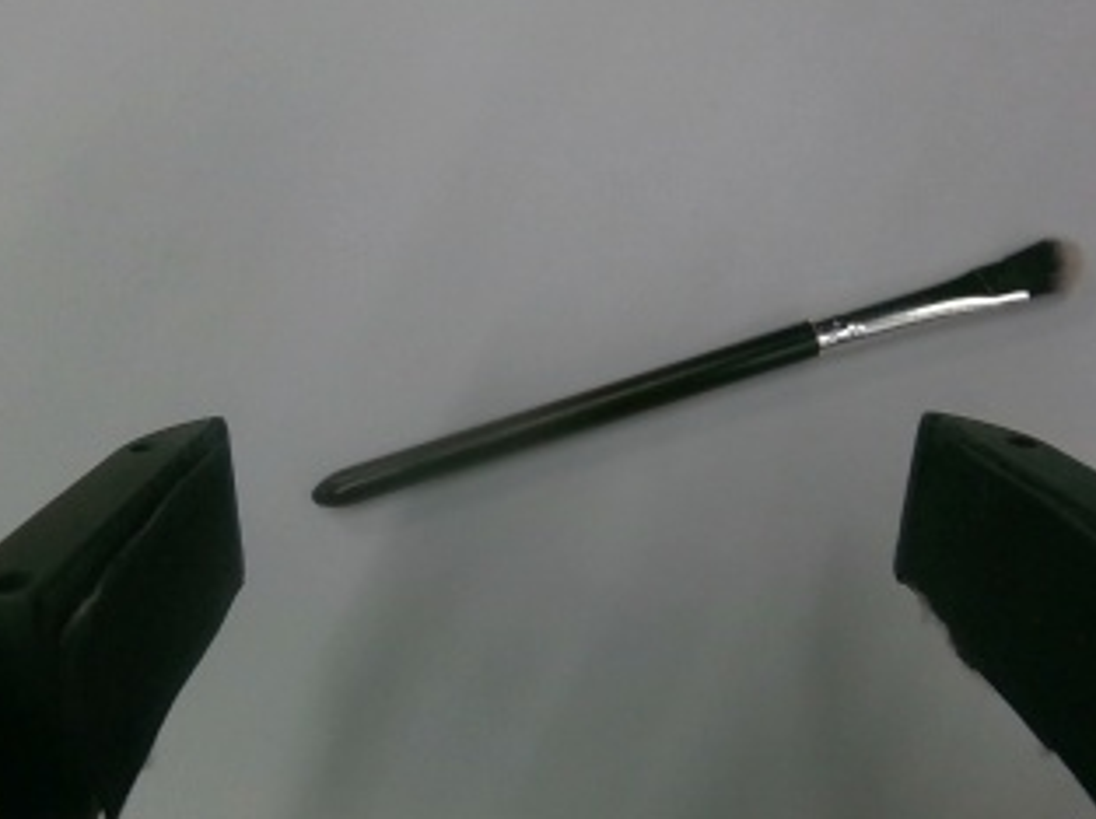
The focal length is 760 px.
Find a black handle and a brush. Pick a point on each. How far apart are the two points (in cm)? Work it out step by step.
Black handle: at (775, 351), depth ≈ 14.9 cm
Brush: at (1027, 274), depth ≈ 14.7 cm
Difference in the image plane ≈ 5.1 cm
Depth difference = 14.9 - 14.7 = 0.2 cm
Straight-line distance = √(difference in the image plane² + depth difference²) = √(5.1² + 0.2²) = 5.1 cm
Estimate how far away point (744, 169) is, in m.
0.16
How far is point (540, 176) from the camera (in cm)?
16.2
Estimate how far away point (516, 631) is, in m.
0.15
